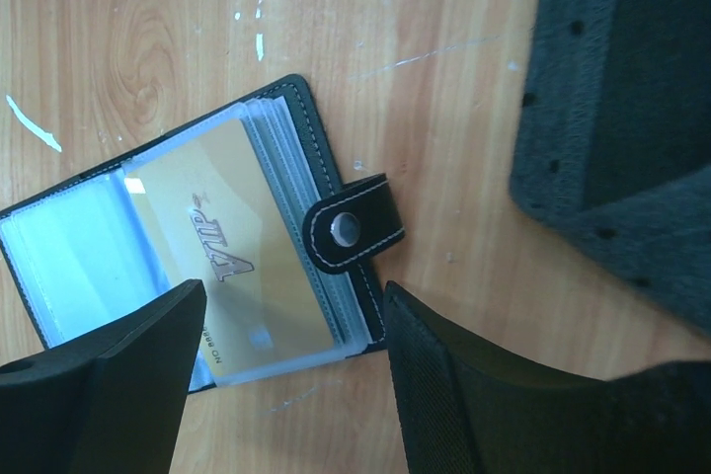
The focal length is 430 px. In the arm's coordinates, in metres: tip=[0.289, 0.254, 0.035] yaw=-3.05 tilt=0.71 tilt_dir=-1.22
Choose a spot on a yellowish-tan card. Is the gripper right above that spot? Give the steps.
Yellowish-tan card: at (206, 209)
Where the gripper would land: (289, 289)
Error right in the image ≈ -0.031 m
Error up in the image ≈ 0.027 m
Image right, in the arm's axes = (cos(yaw), sin(yaw)) = (cos(-3.05), sin(-3.05)) = (-0.996, -0.091)
Image up, in the arm's axes = (-sin(yaw), cos(yaw)) = (0.091, -0.996)
Move = error right * image right + error up * image up = -0.031 * (-0.996, -0.091) + 0.027 * (0.091, -0.996) = (0.033, -0.024) m
New position = tip + move = (0.289, 0.254) + (0.033, -0.024) = (0.322, 0.230) m
Length of the move = sqrt(0.033^2 + (-0.024)^2) = 0.041 m
Lined up (within 0.02 m)? 0.041 >= 0.02, so no
